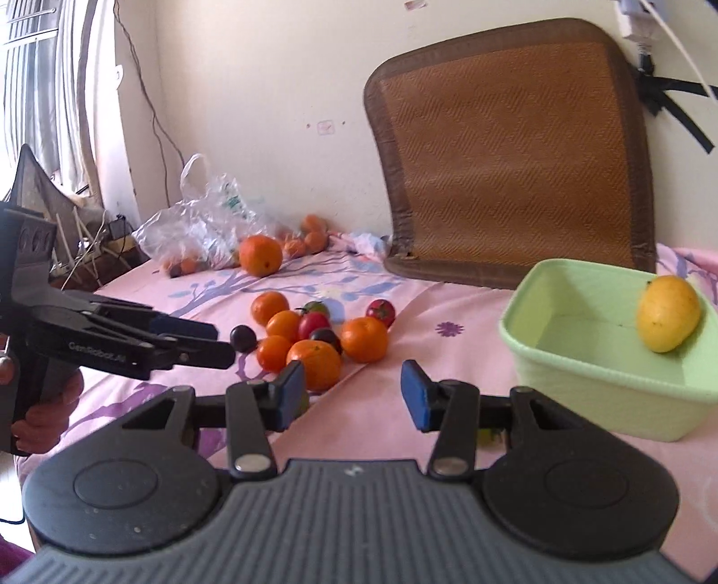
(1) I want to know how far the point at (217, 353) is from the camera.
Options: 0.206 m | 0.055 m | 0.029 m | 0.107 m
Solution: 0.206 m
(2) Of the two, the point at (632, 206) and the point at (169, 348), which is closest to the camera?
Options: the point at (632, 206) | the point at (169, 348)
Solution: the point at (169, 348)
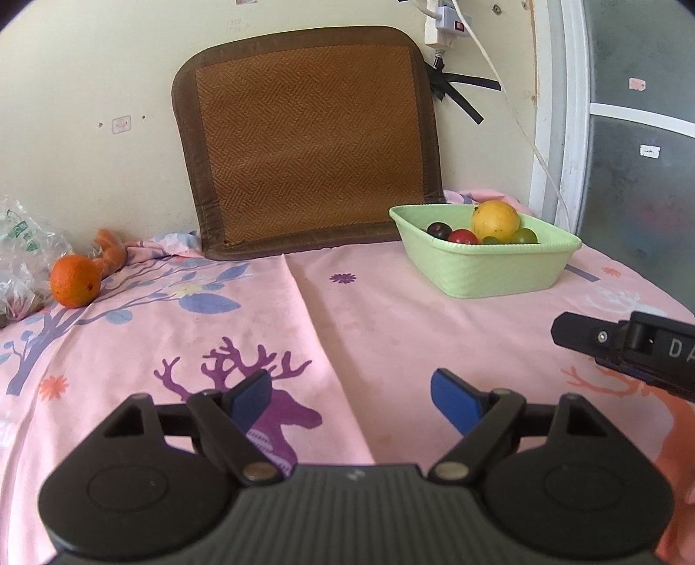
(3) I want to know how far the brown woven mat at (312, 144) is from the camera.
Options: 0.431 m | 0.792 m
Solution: 0.431 m
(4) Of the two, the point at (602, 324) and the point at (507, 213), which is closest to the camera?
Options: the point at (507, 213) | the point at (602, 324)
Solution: the point at (602, 324)
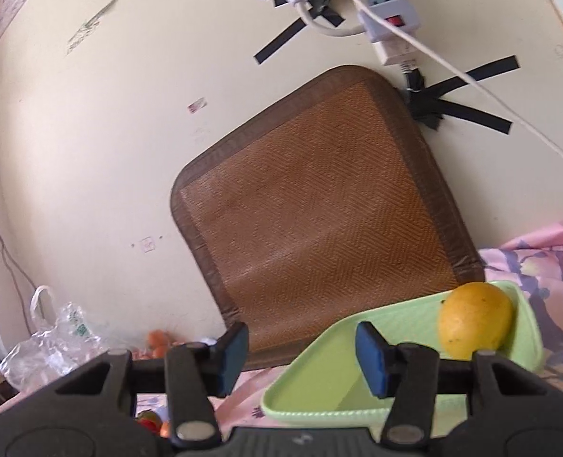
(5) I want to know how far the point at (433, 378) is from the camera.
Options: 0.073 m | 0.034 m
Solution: 0.073 m
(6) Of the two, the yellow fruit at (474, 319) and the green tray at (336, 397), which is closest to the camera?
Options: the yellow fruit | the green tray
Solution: the yellow fruit
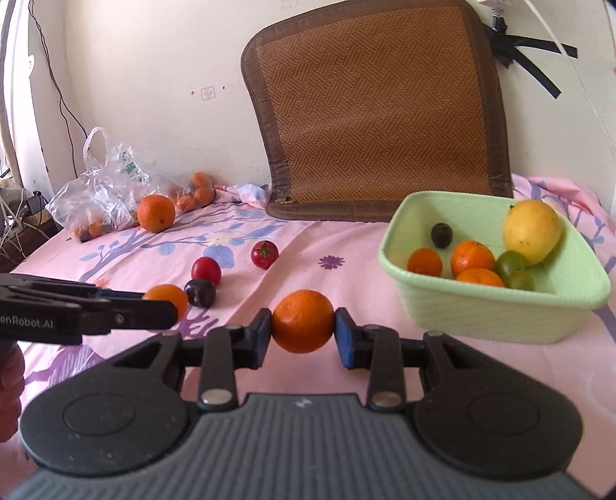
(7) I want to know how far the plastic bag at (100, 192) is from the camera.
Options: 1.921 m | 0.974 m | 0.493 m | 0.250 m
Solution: 0.493 m
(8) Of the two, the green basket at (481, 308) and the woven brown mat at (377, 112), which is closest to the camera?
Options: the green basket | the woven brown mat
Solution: the green basket
